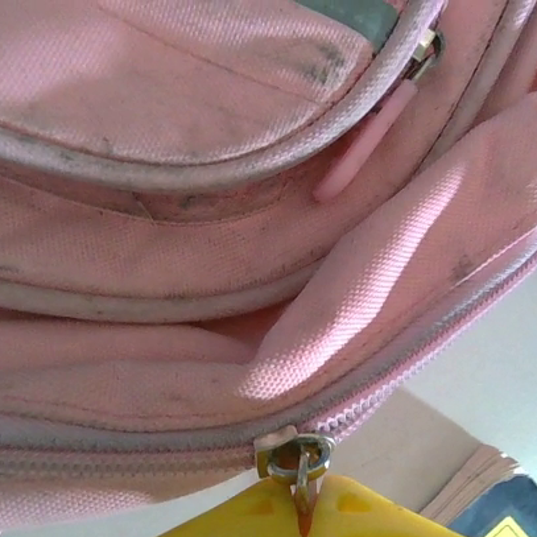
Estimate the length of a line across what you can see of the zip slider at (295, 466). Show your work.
True size ≈ 1.2 cm
Edges: (255, 450), (320, 477)
Size in pixels = √((320 − 255)² + (477 − 450)²) = 70 px
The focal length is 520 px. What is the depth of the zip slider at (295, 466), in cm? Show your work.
Distance from the camera = focal length × true size / size in pixels = 520 × 1.2 / 70 = 8.9 cm
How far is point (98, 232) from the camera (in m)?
0.112
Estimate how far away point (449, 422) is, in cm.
17.6
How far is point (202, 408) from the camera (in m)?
0.095
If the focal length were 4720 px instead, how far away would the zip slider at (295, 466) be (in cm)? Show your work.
Distance from the camera = focal length × true size / size in pixels = 4720 × 1.2 / 70 = 80.9 cm
